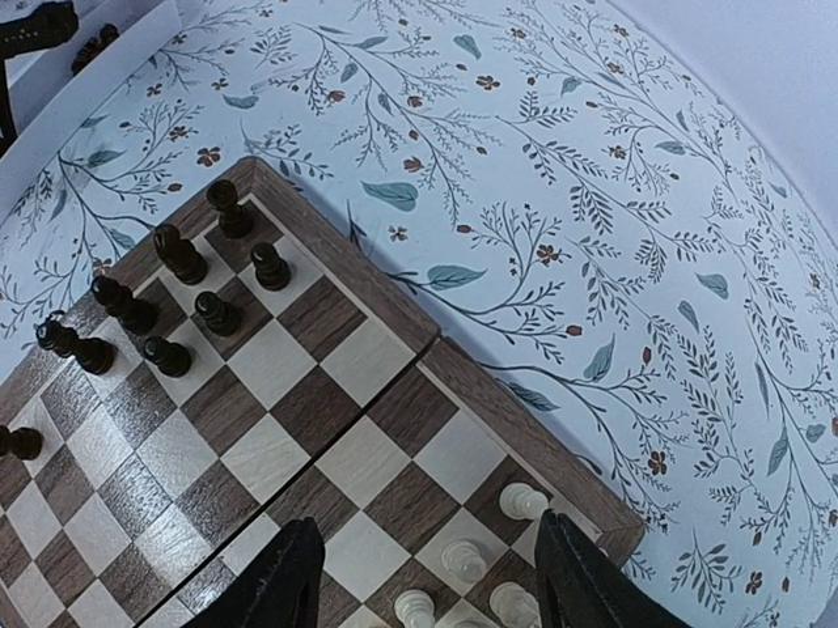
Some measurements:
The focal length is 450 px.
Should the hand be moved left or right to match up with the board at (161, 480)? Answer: left
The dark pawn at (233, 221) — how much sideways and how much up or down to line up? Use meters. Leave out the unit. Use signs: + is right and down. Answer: [-0.089, -0.042]
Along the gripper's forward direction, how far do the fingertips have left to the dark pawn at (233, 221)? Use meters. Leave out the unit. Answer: 0.132
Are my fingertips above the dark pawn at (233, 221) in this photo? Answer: no
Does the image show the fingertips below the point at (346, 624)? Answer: no
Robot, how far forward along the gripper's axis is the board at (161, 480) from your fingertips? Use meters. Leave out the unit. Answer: 0.055
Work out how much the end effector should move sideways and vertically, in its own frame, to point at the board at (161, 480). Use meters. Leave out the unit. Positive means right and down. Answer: [-0.115, 0.051]
